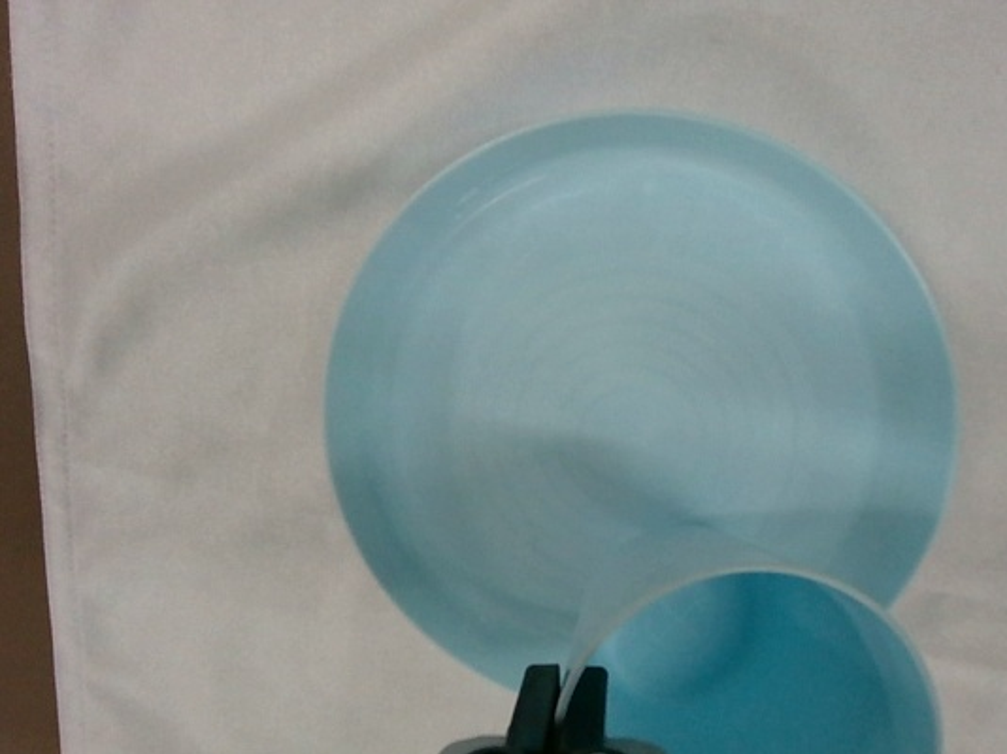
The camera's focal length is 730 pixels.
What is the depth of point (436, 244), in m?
0.214
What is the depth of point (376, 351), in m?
0.225
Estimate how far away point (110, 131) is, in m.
0.218
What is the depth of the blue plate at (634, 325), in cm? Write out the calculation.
Physical size ≈ 18.4 cm
Edge pixels: (329, 449), (935, 317)
Apparent size = √((935 - 329)² + (449 - 317)²) = 620 px
Distance from the camera = focal length × physical size / apparent size = 730 × 18.4 / 620 = 21.7 cm
